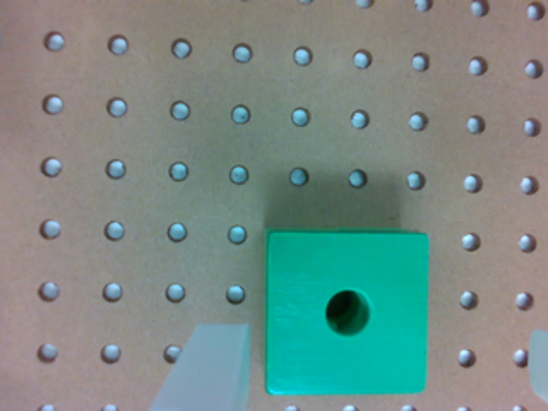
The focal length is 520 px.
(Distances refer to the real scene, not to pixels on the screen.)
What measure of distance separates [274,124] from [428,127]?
67mm

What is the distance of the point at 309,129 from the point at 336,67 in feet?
0.094

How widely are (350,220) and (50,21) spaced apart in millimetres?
147

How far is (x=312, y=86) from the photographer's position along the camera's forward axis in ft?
0.731

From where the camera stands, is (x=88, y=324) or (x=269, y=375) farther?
(x=88, y=324)

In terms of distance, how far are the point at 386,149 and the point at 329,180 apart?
0.028 meters

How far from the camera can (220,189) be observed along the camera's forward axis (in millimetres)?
221

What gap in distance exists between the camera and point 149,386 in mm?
220

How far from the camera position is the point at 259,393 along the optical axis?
225 mm

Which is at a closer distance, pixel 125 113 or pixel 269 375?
pixel 269 375

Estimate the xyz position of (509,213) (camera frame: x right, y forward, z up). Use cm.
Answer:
(10.2, 23.1, -0.4)

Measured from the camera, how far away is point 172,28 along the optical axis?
0.714 feet

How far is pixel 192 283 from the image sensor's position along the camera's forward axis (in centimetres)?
22.1

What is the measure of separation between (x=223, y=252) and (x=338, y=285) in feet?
0.176

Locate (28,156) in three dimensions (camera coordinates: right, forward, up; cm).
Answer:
(-10.0, 21.4, 1.9)

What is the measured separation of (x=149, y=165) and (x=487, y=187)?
0.145 meters

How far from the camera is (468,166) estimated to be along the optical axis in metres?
0.229

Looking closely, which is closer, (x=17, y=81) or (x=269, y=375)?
(x=269, y=375)

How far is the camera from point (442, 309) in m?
0.230

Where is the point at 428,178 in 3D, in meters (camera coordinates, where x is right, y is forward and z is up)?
(0.067, 0.228, 0.011)

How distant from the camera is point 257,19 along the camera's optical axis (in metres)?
0.221
